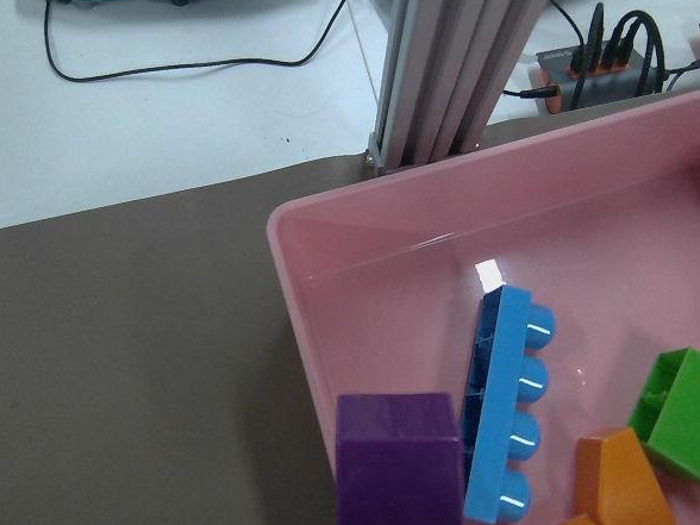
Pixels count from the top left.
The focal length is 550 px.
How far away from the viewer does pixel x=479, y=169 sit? 0.284 m
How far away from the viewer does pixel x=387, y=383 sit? 0.334 m
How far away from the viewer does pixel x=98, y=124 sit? 0.506 m
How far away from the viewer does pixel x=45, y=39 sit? 0.531 m
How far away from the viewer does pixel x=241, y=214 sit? 0.367 m
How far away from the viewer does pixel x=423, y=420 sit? 0.136 m
